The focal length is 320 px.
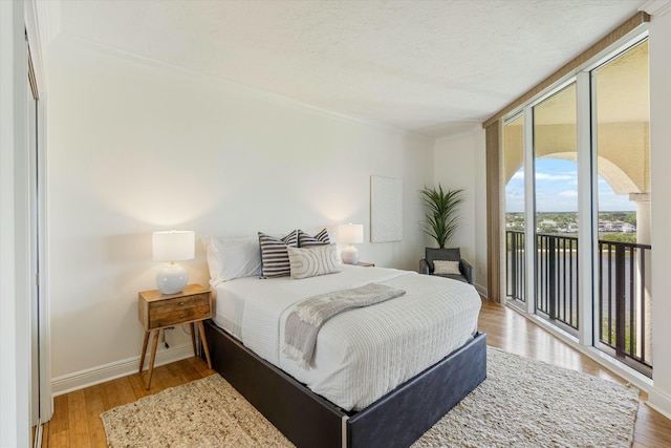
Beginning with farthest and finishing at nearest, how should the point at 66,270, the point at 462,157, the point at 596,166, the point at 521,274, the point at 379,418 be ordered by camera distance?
the point at 462,157, the point at 521,274, the point at 596,166, the point at 66,270, the point at 379,418

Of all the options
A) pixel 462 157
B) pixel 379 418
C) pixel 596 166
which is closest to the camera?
pixel 379 418

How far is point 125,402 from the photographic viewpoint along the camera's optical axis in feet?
7.29

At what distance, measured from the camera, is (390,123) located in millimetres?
4785

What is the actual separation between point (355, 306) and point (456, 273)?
311cm

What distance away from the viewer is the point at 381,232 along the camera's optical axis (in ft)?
15.9

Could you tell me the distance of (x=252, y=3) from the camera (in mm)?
2078

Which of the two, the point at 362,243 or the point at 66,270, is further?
the point at 362,243

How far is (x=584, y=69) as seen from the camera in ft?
9.48

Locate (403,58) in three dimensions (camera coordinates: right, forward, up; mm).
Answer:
(602, 2814, 1474)

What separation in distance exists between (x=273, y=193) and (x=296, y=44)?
61.0 inches

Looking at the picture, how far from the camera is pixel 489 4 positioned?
213cm

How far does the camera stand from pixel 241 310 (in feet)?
7.71

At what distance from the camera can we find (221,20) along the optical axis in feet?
7.35

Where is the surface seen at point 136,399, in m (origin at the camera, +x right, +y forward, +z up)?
(-1.42, 2.26, -1.25)

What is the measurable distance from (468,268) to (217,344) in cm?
334

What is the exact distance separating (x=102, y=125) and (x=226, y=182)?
1088 millimetres

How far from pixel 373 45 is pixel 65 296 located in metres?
3.11

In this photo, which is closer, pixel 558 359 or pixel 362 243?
pixel 558 359

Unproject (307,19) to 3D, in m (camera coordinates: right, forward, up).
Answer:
(-0.20, 2.26, 1.46)

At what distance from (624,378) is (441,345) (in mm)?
1685

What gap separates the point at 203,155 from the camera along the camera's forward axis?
3.06 metres

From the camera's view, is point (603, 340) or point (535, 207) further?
point (535, 207)
